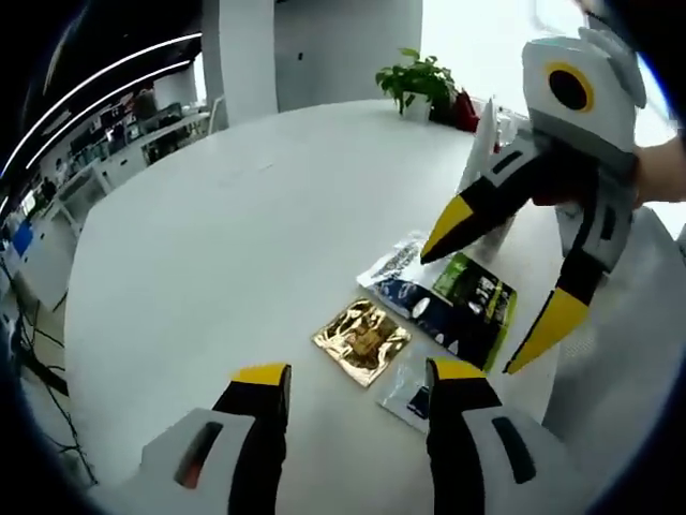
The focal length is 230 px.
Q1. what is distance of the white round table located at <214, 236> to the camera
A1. The depth is 10.9 inches.

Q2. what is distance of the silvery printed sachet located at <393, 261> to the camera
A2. The depth is 9.7 inches.

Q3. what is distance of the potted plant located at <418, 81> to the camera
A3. The depth is 26.8 inches.

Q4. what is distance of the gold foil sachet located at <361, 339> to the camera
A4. The depth is 7.3 inches.

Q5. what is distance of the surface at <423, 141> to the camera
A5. The depth is 23.3 inches.

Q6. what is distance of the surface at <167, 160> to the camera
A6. The depth is 22.9 inches.

